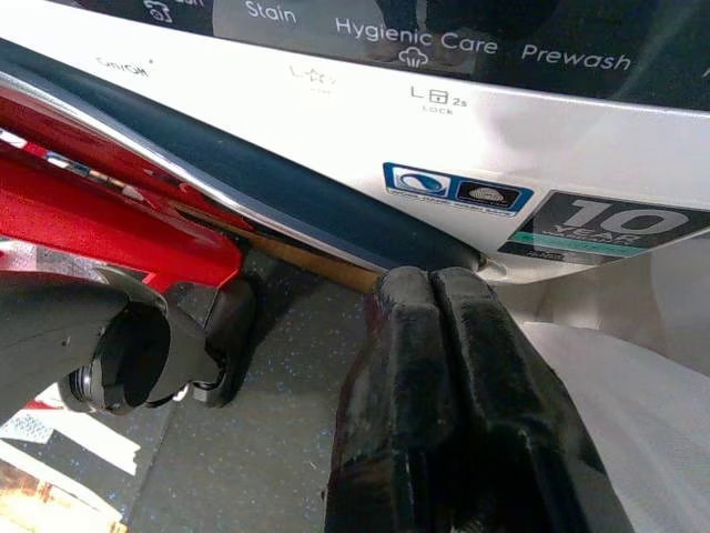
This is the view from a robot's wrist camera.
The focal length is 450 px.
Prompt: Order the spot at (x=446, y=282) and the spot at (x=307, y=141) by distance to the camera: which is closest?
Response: The spot at (x=446, y=282).

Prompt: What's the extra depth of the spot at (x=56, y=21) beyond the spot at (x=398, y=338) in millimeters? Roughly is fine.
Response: About 58 mm.

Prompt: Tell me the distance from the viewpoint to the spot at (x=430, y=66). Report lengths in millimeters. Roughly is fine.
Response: About 97 mm.

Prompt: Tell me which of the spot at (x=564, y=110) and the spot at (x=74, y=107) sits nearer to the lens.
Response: The spot at (x=564, y=110).

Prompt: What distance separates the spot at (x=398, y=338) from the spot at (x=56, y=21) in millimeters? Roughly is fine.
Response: About 133 mm.

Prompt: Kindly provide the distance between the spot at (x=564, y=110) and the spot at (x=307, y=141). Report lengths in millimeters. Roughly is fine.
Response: About 80 mm.

